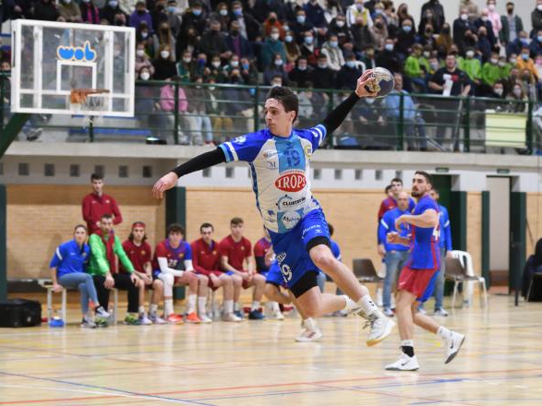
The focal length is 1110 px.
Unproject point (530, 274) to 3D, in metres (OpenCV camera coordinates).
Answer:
(5.75, 1.58, 24.62)

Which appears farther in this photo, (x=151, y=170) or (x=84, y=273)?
(x=151, y=170)

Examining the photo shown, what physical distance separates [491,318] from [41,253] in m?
8.66

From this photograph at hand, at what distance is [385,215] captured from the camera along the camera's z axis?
20.3 m

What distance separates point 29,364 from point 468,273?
12.8m

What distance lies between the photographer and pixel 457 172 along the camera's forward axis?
1016 inches

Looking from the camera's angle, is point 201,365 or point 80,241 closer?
point 201,365

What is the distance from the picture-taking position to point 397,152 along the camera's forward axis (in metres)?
24.8

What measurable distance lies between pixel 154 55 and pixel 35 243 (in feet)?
15.8

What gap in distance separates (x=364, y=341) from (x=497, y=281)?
635 inches

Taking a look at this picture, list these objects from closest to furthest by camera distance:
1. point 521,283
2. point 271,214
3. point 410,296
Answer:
point 271,214, point 410,296, point 521,283

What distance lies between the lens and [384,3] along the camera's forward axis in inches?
1178

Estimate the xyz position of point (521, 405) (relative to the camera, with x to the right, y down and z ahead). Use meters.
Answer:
(2.06, 1.67, 9.17)

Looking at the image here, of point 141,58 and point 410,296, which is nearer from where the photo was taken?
point 410,296

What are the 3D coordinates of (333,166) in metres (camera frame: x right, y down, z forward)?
(1.37, -0.80, 24.31)

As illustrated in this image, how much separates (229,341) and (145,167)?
322 inches

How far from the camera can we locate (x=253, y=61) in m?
24.8

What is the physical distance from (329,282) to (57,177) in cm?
609

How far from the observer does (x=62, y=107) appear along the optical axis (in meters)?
18.3

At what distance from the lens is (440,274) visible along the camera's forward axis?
20.5 meters

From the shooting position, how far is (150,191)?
22784 millimetres

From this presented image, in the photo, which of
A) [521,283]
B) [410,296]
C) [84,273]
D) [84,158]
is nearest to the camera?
[410,296]

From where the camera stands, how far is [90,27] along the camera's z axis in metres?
18.2
